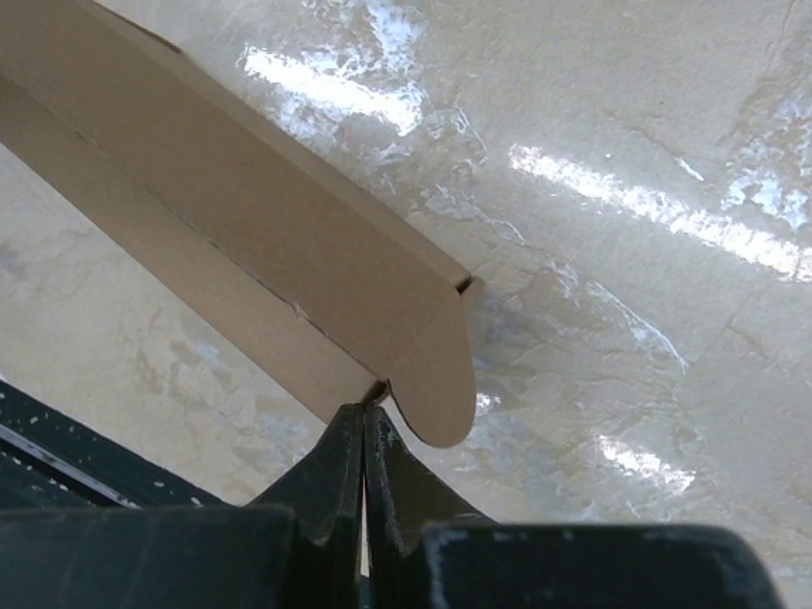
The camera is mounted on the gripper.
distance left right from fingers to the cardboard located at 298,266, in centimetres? Roughly 1.6 cm to the left.
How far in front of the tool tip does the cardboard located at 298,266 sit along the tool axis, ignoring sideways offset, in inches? That'd be 0.9 in.
